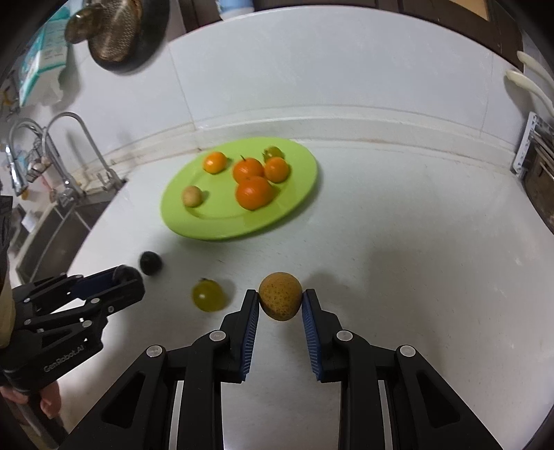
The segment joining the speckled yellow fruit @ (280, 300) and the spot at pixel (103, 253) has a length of 30.9 centimeters.
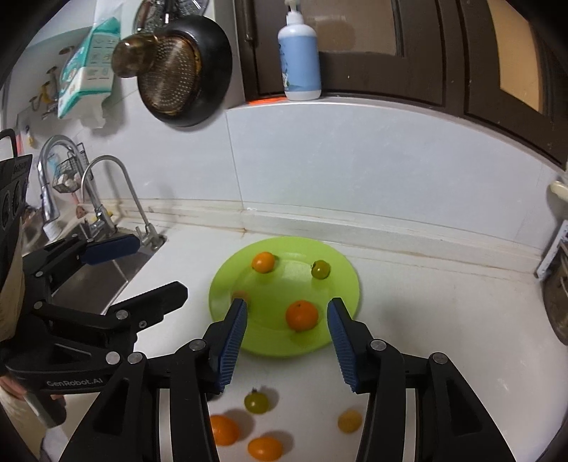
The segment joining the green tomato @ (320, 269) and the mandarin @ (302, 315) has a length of 8.8 centimeters.
